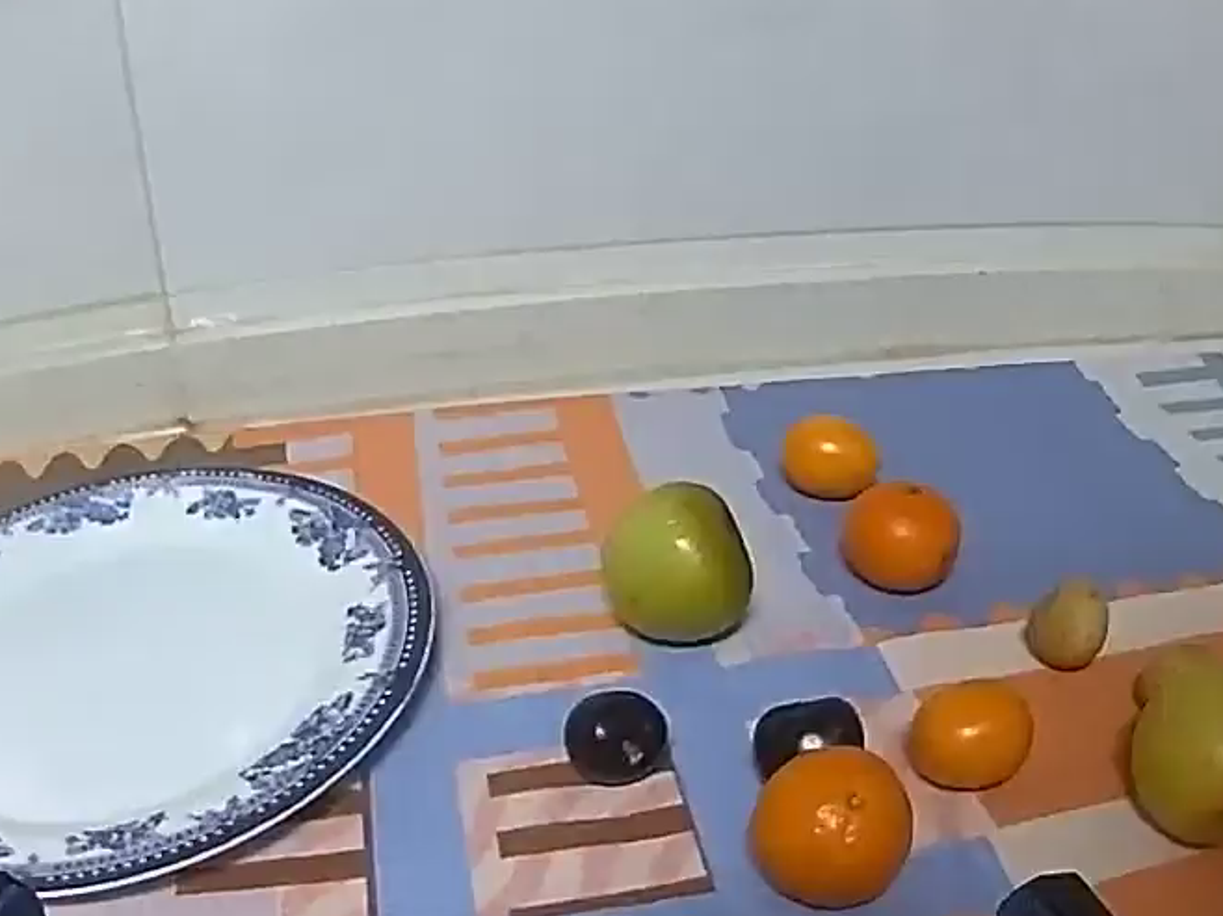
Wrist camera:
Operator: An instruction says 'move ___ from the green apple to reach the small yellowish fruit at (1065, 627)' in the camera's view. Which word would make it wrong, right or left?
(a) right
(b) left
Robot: b
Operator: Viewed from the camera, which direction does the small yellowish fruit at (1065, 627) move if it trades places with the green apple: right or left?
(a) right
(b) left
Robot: b
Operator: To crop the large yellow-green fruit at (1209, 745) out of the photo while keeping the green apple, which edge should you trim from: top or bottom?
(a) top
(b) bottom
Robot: b
